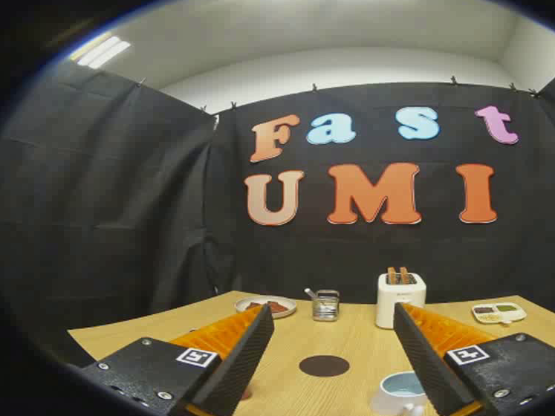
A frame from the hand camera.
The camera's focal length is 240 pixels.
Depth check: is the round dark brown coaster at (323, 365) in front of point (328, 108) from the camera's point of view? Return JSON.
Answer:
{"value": true}
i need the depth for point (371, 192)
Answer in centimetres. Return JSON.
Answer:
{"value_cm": 94.5}
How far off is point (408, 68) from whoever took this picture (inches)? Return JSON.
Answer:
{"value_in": 42.8}
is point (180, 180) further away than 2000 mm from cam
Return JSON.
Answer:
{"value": false}
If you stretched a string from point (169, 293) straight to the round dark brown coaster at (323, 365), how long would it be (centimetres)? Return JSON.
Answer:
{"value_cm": 96.8}
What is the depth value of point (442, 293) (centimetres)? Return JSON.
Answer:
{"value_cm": 72.8}
